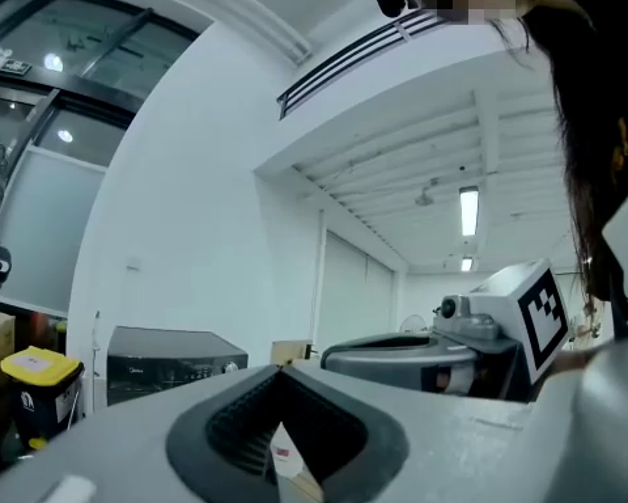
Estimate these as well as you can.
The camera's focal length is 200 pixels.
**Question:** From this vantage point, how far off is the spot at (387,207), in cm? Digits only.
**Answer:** 272.0

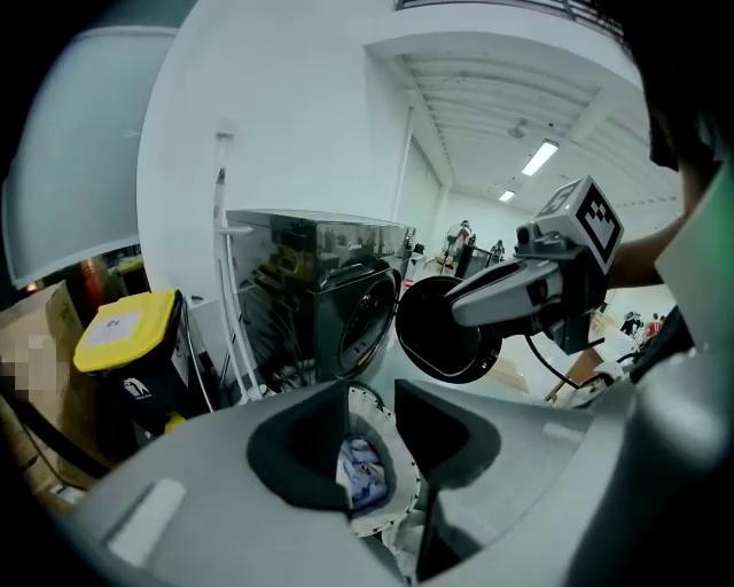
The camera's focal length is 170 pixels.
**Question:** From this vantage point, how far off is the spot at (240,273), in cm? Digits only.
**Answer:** 52.0

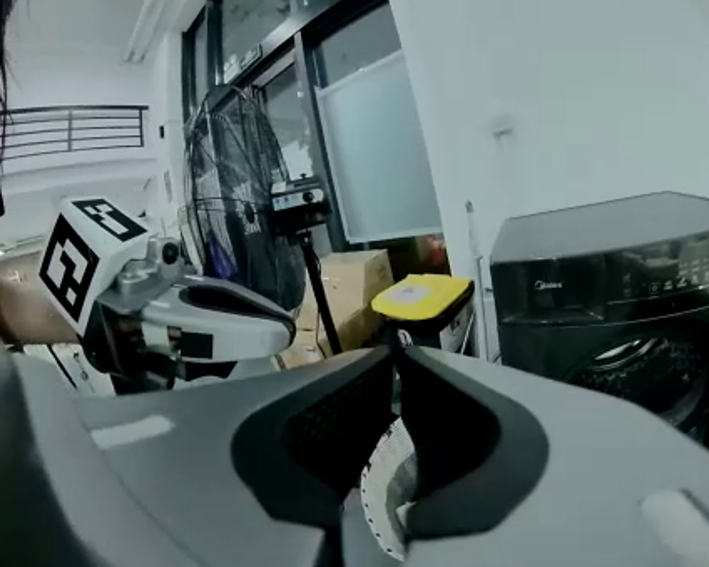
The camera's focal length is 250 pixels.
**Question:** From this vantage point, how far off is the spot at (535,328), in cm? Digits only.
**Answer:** 40.7

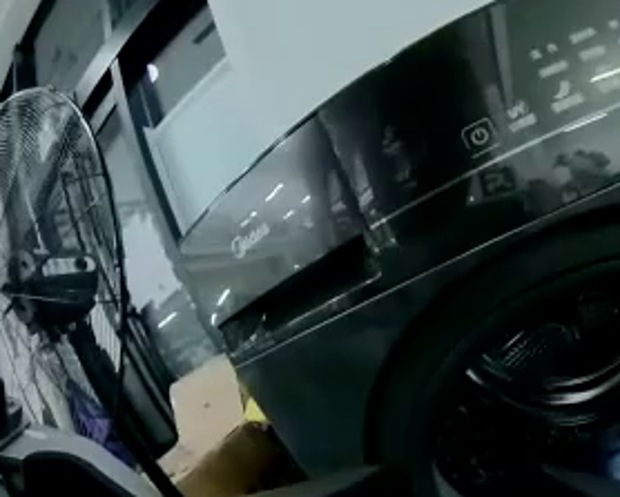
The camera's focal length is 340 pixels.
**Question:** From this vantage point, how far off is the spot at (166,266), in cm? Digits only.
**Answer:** 200.8

